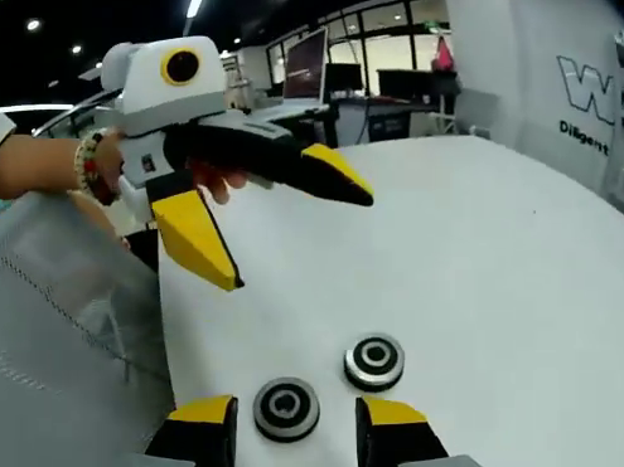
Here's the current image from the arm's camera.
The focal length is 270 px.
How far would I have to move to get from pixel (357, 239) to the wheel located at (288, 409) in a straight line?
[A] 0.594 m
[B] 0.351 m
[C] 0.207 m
[C] 0.207 m
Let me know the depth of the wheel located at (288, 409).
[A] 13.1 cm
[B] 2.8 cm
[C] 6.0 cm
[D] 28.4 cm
[A] 13.1 cm
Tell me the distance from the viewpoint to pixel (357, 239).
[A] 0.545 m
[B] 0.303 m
[B] 0.303 m
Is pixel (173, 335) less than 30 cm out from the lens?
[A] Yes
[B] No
[A] Yes
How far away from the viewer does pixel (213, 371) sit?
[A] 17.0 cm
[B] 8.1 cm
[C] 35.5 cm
[A] 17.0 cm
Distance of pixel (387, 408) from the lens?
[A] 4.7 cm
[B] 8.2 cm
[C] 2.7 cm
[B] 8.2 cm
